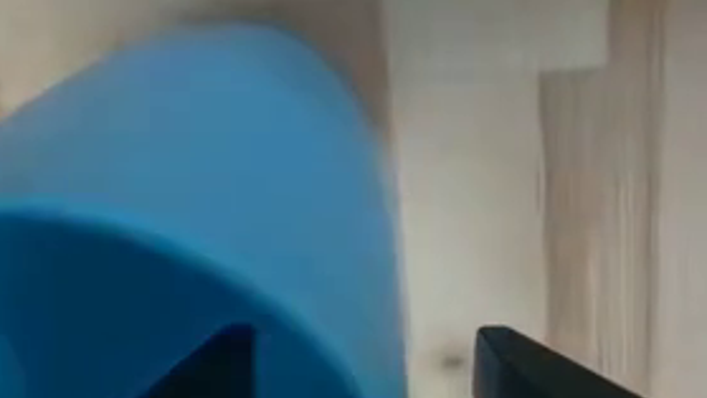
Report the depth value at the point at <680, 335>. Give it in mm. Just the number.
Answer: 197
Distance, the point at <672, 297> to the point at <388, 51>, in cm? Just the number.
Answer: 8.7
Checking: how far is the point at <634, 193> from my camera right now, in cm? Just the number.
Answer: 18.1
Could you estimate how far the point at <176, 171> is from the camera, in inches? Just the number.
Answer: 3.7
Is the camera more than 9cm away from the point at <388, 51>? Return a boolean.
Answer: True
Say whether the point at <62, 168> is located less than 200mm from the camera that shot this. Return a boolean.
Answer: True
